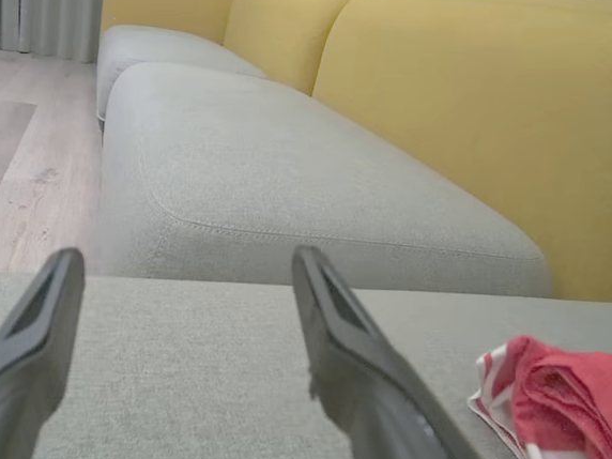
depth from camera for the yellow backrest at (570, 115)
(in inches)

32.4 inches

depth from camera for the surface at (40, 56)
(in inches)

117.0 inches

depth from camera for the surface at (516, 142)
(in inches)

35.4 inches

depth from camera for the surface at (610, 162)
(in inches)

30.0 inches

